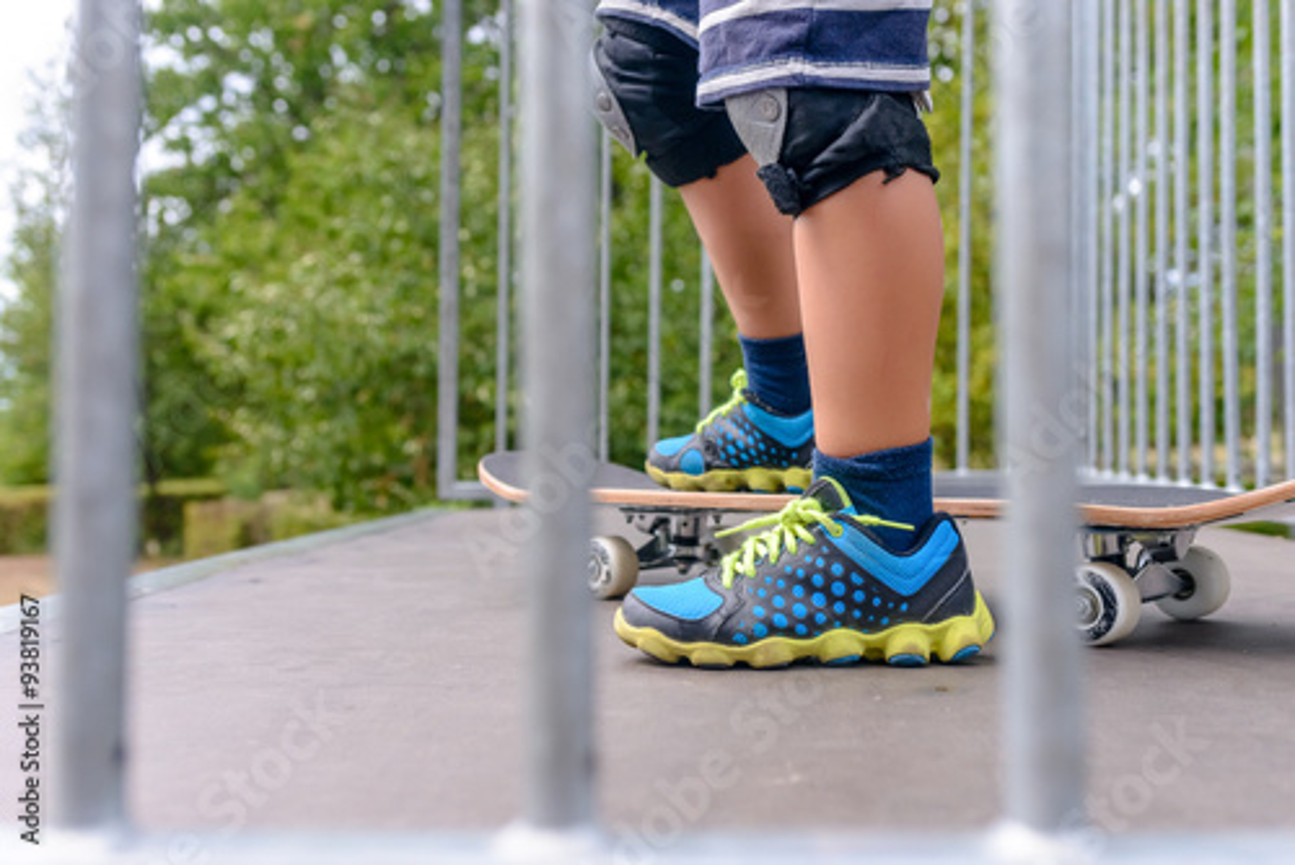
In this image, the depth of the shoe sole at (830,643) is roughly 42 inches.
Straight-line distance, the shoe sole at (830,643) to the navy sock at (887,488): 4 inches.
The navy sock at (887,488) sits 43 inches from the camera.
Comparing the skateboard truck at (1146,578) with the point at (565,40), the nearer to the camera is the point at (565,40).
From the look of it, the green shoelace at (783,534) is 44 inches from the camera.
When the point at (635,73) and the point at (1159,521) are compared by distance to the camera, the closer is the point at (1159,521).
The blue sneaker at (817,596) has a depth from the camera of 42 inches.
